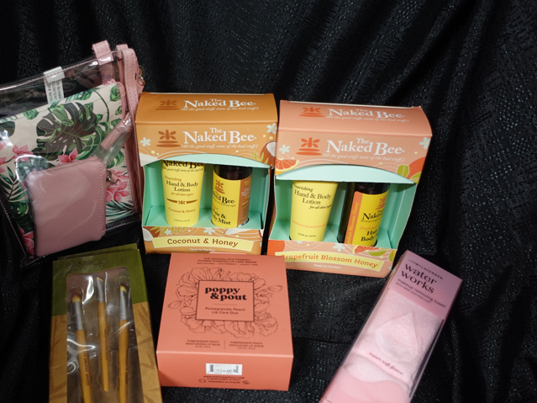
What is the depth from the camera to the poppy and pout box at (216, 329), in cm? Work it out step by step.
Edge pixels: (224, 254), (224, 388)
Real span across the view: about 12.2 cm
Span in the image = 388 - 254 = 134 px
Focal length: about 500 px
Depth = focal length * real span / span in the image = 500 * 12.2 / 134 = 45.5 cm
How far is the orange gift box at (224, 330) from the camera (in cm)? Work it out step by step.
Edge pixels: (224, 254), (224, 388)
Real span across the view: about 12.2 cm
Span in the image = 388 - 254 = 134 px
Depth = focal length * real span / span in the image = 500 * 12.2 / 134 = 45.5 cm
